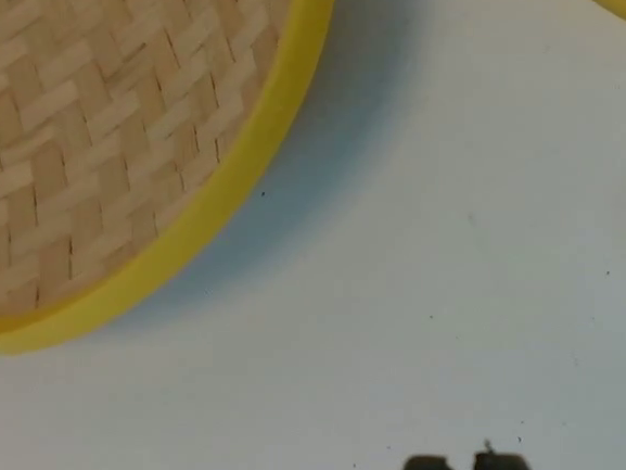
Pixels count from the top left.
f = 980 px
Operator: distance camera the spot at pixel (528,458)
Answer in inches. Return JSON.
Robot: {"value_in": 13.5}
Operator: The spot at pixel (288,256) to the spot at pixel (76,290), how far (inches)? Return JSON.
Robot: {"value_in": 3.2}
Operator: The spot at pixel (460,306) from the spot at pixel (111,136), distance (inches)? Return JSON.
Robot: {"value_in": 6.1}
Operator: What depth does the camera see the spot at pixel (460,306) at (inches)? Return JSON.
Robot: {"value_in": 14.5}
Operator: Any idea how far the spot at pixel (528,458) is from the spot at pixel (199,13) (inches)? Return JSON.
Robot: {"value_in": 8.3}
